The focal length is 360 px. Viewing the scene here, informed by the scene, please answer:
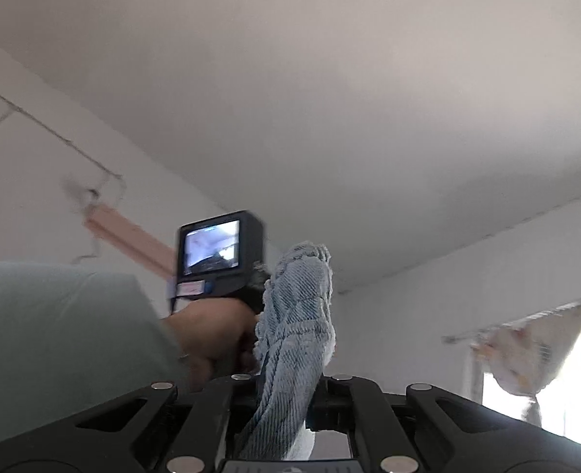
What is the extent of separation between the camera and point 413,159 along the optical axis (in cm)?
173.3

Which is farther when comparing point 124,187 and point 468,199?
point 124,187

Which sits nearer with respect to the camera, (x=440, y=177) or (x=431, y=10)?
(x=431, y=10)

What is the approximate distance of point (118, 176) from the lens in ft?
6.791

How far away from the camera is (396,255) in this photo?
230.0cm

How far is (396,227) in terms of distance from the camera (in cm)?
212.4

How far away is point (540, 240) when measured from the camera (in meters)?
1.588

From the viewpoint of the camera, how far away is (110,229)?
1900mm

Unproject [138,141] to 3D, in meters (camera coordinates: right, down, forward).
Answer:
(-0.978, -0.630, 2.165)

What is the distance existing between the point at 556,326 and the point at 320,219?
1.487 meters

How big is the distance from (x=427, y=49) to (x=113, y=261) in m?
1.876

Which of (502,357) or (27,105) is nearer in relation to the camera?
(502,357)

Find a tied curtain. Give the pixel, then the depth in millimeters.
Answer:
(529, 348), 1284 millimeters

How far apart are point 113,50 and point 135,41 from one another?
6.97 inches

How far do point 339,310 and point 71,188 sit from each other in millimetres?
2040

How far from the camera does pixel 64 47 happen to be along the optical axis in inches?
65.31

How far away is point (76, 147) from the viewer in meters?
1.970

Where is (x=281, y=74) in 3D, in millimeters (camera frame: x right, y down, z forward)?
(-42, -760, 1589)
